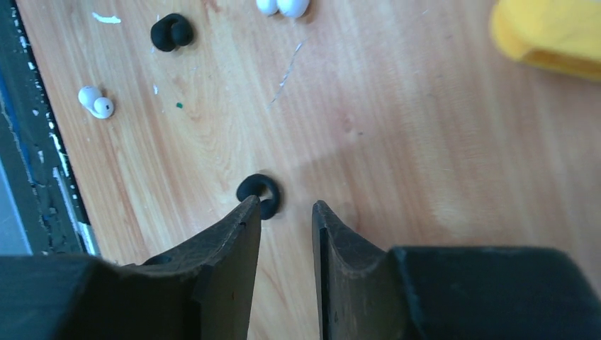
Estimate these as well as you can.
Is the tiny black earbud at [171, 32] left or right of the robot hand? Answer in a sentence. Answer: I'm going with left.
Given the gripper's current pointing direction, how far ahead of the fingertips is the tiny black earbud at [171, 32] (inches)? Round it. Tell me briefly. Answer: About 4 in, forward only.
Tell the distance of the fingers tips to the white earbud at [96, 103]. In inches, please. Round it. Tell me briefly. Answer: Looks like 7 in.
